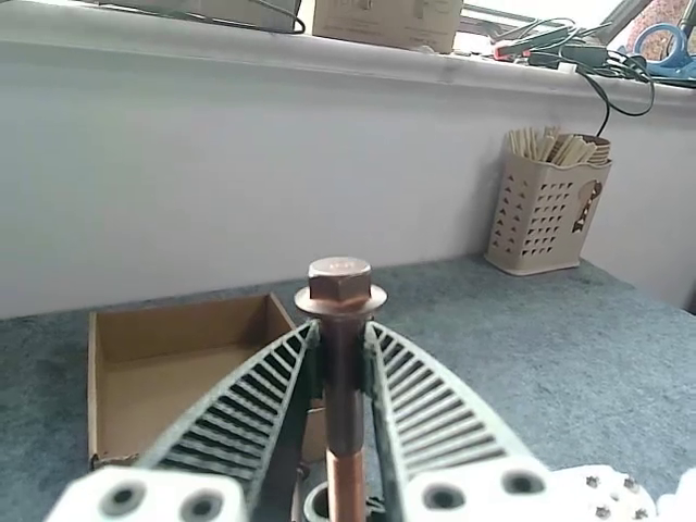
If you counted objects on each side of the photo's vertical midline, which side's count, left or right, would leave out the ledge at (219, 49)?
Right
Drag the ledge at (219, 49) horizontally toward the nearest side edge of the frame. Which of its sides is at the back, right or left?
Right
